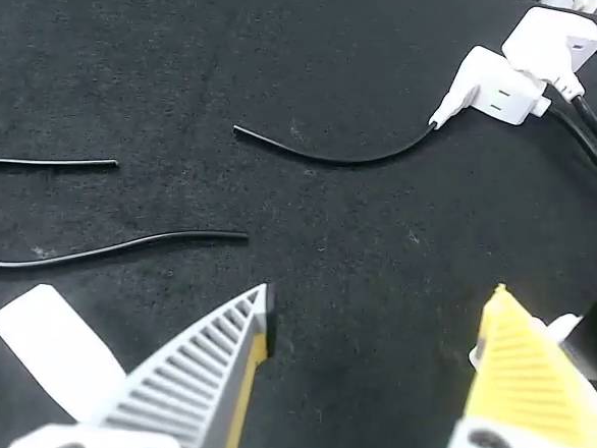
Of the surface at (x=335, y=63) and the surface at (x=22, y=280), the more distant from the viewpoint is the surface at (x=335, y=63).
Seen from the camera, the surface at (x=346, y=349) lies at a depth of 0.190 m.
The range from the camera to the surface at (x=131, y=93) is 0.248 m.
